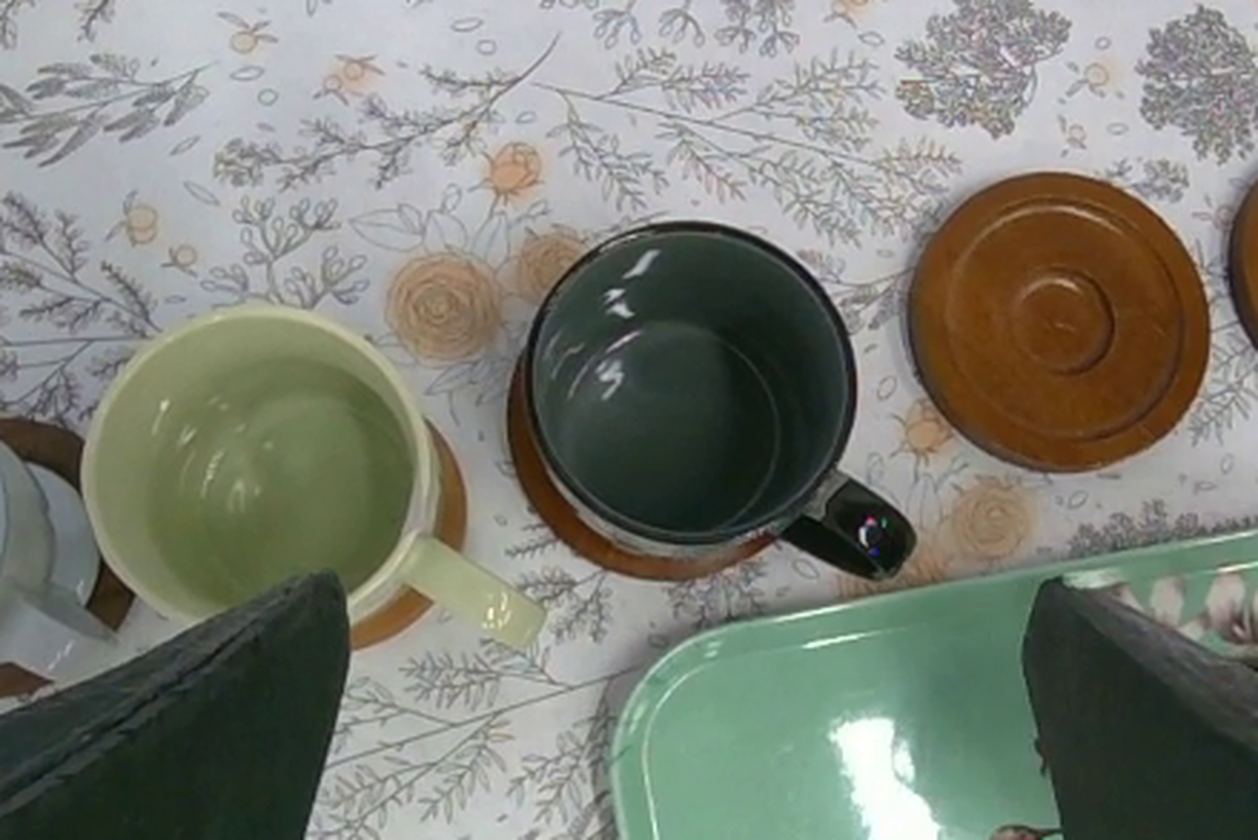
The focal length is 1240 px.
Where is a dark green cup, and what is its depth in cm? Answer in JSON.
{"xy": [692, 362], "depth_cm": 41.8}
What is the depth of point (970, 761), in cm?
41.6
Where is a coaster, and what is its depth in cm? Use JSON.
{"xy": [1055, 296], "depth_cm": 44.6}
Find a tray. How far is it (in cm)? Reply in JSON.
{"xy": [826, 764], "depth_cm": 41.1}
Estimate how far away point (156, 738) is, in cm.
9.9
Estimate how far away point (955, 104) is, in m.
0.461
